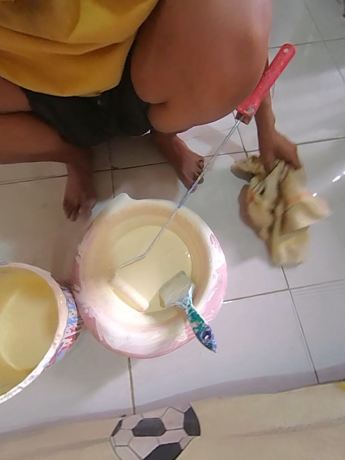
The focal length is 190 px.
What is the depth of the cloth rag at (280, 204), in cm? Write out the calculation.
Edge pixels: (236, 162), (302, 261)
Real size across the view ≈ 28.1 cm
Apparent size = √((302 - 236)² + (261 - 162)²) = 119 px
Distance from the camera = focal length · real size / apparent size = 190 · 28.1 / 119 = 44.9 cm
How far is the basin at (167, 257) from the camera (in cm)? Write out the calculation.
Edge pixels: (149, 198), (148, 358)
Real size across the view ≈ 35.3 cm
Apparent size = √((149 - 148)² + (358 - 198)²) = 160 px
Distance from the camera = focal length · real size / apparent size = 190 · 35.3 / 160 = 41.9 cm
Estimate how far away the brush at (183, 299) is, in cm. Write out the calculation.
Edge pixels: (182, 271), (214, 352)
Real size across the view ≈ 16.3 cm
Apparent size = √((214 - 182)² + (352 - 271)²) = 87 px
Distance from the camera = focal length · real size / apparent size = 190 · 16.3 / 87 = 35.6 cm
